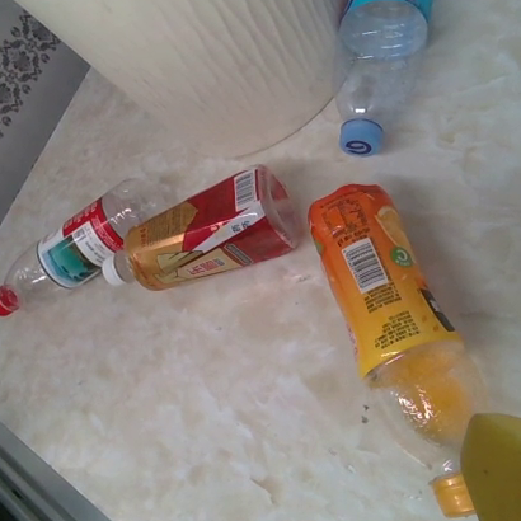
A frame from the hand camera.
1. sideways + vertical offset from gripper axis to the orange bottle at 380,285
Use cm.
right 9.9 cm, then down 7.6 cm
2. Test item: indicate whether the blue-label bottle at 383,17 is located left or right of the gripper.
right
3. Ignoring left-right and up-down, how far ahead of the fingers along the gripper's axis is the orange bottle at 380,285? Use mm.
191 mm
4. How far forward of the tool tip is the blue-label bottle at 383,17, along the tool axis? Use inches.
14.4 in
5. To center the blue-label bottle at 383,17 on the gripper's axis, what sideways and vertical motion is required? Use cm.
right 13.4 cm, then up 6.8 cm
